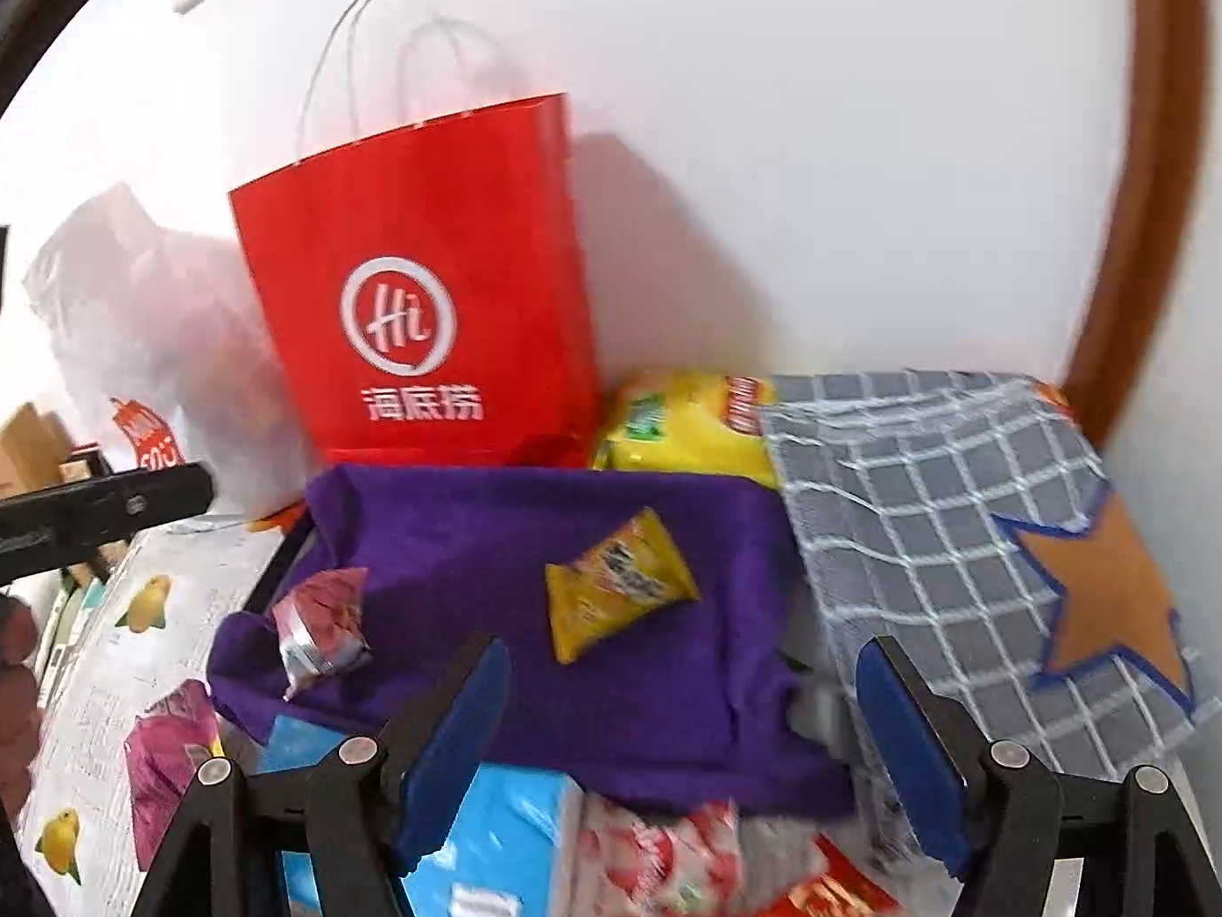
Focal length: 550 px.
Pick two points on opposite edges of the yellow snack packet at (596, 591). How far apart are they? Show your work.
Actual size: about 8.6 cm
Edge pixels: (548, 616), (678, 551)
Size in pixels = sqrt((678 - 548)^2 + (616 - 551)^2) = 145 px
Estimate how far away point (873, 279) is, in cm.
40.2
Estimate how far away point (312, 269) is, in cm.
26.4
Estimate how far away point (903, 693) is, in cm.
8.5
